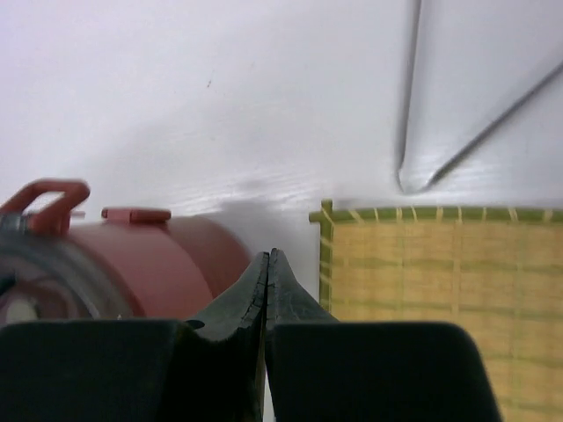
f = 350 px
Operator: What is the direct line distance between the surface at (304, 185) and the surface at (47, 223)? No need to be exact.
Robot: ~19 centimeters
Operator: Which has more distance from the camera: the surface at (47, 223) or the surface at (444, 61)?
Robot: the surface at (444, 61)
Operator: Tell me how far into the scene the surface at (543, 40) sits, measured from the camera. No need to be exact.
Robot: ~24 centimeters
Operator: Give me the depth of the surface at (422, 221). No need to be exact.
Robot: ~27 centimeters
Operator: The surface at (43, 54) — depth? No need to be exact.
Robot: ~37 centimeters
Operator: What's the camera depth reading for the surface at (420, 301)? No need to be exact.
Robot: ~27 centimeters
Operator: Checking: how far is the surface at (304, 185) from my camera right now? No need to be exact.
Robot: ~30 centimeters
